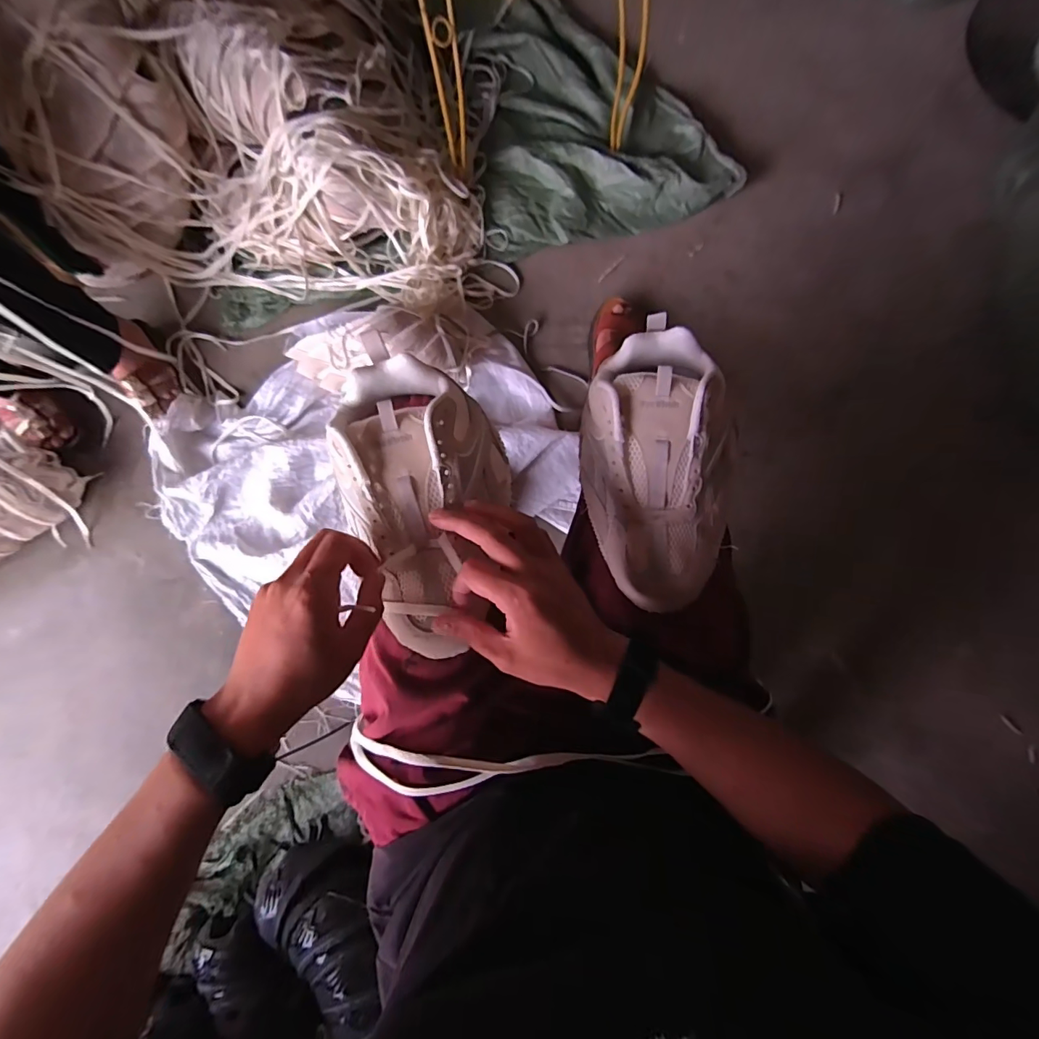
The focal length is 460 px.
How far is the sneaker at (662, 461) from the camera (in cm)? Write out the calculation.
Edge pixels: (654, 313), (652, 612)
Real span parallel to the image plane ~ 27.0 cm
Span in pixels = sqrt((654 - 652)**2 + (612 - 313)**2) = 299 px
Distance = focal length * real span / span in pixels = 460 * 27.0 / 299 = 41.5 cm
